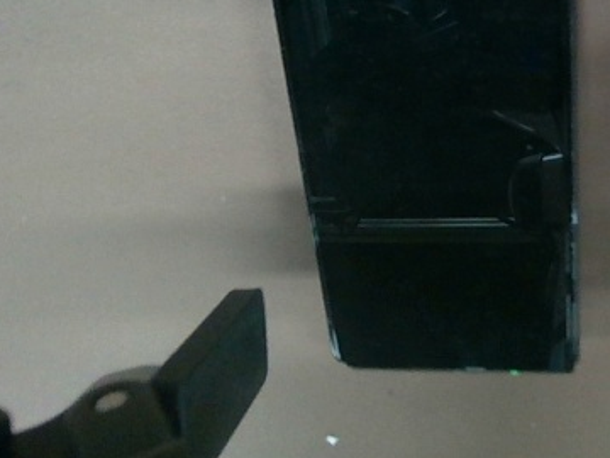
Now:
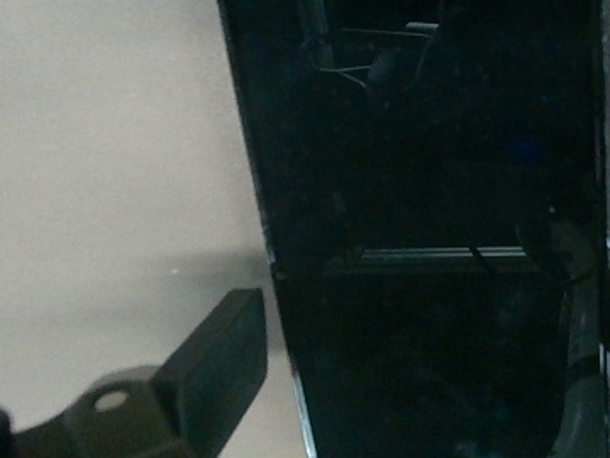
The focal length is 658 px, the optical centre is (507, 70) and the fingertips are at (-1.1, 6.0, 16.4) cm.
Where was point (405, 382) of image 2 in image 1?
[416, 298]
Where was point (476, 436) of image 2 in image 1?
[471, 333]
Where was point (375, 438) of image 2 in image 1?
[391, 337]
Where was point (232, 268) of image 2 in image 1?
[275, 198]
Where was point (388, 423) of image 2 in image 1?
[401, 328]
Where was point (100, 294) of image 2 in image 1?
[163, 218]
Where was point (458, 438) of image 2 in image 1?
[456, 335]
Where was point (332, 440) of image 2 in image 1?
[357, 338]
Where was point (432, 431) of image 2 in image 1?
[437, 330]
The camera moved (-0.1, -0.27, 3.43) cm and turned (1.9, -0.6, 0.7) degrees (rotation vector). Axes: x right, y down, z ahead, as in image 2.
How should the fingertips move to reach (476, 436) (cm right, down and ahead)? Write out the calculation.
Match in image 1: (471, 333)
Lens distortion: small
Without the rotation = (471, 333) rotated by (-1.9, 0.6, -0.7) degrees = (481, 359)
Shift in y = 359 - 436 = -77 px
Pixels from centre = 359 - 70 = 289 px
Depth = (focal length * move down - pixels from centre * move ahead) / shift = (658 * (-0.27) - 289 * 3.43) / (-77) = (-177.66 - 991.27) / (-77) = -1168.93 / (-77) = 15.2 cm
Right of the camera = (x - centre x) * depth / focal length = (476 - 507) * 15.2 / 658 = -0.7 cm
Down from the camera = (y - centre y) * depth / focal length = (436 - 70) * 15.2 / 658 = 8.5 cm
From the fingertips = (right, down, depth) - fingertips = (-0.7, 8.5, 15.2) - (-1.1, 6.0, 16.4) = (0.4, 2.5, -1.2) cm
Between the fingers? no
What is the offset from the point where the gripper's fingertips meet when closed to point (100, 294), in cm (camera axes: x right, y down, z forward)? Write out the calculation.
Match in image 1: (163, 218)
Lens distortion: small
Without the rotation = (163, 218) rotated by (-1.9, 0.6, -0.7) degrees = (171, 244)
Shift in x = 171 - 100 = 71 px
Pixels from centre = 171 - 507 = -336 px
Depth = (focal length * move right - pixels from centre * move ahead) / shift = (658 * (-0.1) - (-336) * 3.43) / 71 = (-65.8 - (-1152.48)) / 71 = 1086.68 / 71 = 15.3 cm
Right of the camera = (x - centre x) * depth / focal length = (100 - 507) * 15.3 / 658 = -9.5 cm
Down from the camera = (y - centre y) * depth / focal length = (294 - 70) * 15.3 / 658 = 5.2 cm
From the fingertips = (right, down, depth) - fingertips = (-9.5, 5.2, 15.3) - (-1.1, 6.0, 16.4) = (-8.4, -0.8, -1.1) cm
Between the fingers? no
